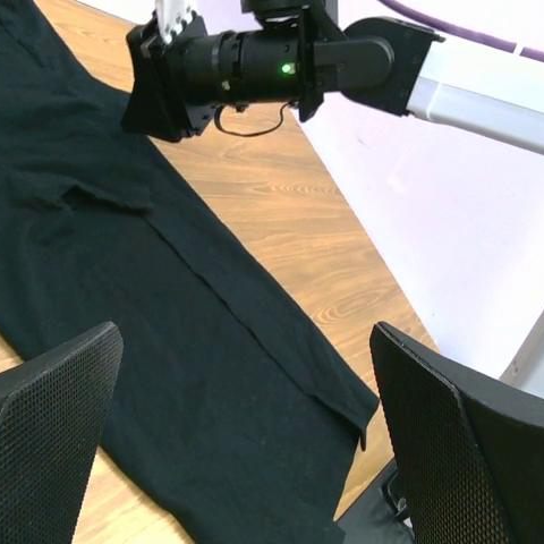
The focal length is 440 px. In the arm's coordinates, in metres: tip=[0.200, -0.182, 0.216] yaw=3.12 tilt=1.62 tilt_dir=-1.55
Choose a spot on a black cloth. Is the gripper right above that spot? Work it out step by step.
Black cloth: at (66, 226)
Where the gripper would land: (33, 484)
Offset right in the picture: about -0.042 m (measured in the arm's xy plane; from this camera angle, the point appears right of the landing spot)
Offset up in the picture: about 0.206 m
Picture right, in the arm's axes = (cos(yaw), sin(yaw)) = (cos(3.12), sin(3.12)) = (-1.000, 0.022)
Picture up, in the arm's axes = (-sin(yaw), cos(yaw)) = (-0.022, -1.000)
Move = offset right * picture right + offset up * picture up = -0.042 * (-1.000, 0.022) + 0.206 * (-0.022, -1.000) = (0.037, -0.207) m
Goal = tip + move = (0.200, -0.182) + (0.037, -0.207) = (0.237, -0.389) m
Length of the move = sqrt(0.037^2 + (-0.207)^2) = 0.210 m
Lined up (within 0.02 m)? 0.210 >= 0.02, so no
